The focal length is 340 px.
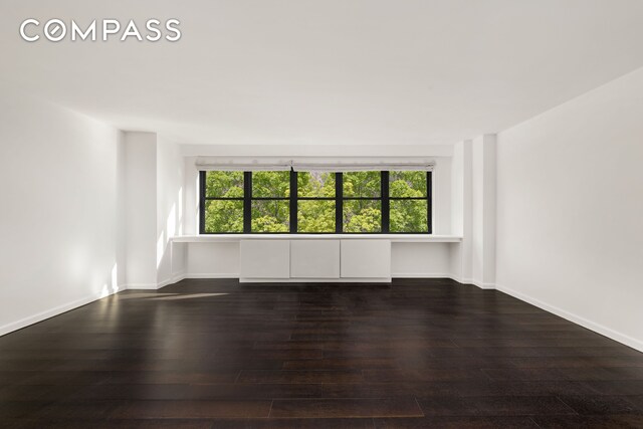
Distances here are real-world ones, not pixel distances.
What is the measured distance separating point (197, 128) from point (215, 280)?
259 cm

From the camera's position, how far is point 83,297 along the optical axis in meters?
4.22

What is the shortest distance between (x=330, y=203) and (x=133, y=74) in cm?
394

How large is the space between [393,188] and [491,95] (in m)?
2.97

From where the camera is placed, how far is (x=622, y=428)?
1786 mm

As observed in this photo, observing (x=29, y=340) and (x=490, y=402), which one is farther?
(x=29, y=340)

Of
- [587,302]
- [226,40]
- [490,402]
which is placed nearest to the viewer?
[490,402]

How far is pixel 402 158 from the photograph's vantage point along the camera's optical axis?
6.11m

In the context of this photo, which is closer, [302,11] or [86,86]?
[302,11]

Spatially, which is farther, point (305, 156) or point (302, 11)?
point (305, 156)

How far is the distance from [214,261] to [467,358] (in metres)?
4.58

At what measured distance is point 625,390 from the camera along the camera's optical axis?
7.12 feet

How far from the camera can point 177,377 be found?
234 cm

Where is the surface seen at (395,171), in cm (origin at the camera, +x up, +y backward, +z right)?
(81, -633, 138)

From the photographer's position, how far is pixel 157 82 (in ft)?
10.4

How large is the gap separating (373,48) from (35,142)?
3544mm

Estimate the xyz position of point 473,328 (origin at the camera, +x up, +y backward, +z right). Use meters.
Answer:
(-1.13, -3.37, 1.52)

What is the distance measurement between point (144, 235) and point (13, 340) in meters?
2.19

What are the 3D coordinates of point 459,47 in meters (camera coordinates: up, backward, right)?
(1.24, -2.51, 1.02)

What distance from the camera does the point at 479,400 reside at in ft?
6.72

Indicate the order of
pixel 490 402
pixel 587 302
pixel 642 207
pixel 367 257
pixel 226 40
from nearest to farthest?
pixel 490 402, pixel 226 40, pixel 642 207, pixel 587 302, pixel 367 257

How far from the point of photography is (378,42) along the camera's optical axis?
243 centimetres

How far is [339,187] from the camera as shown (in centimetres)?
631
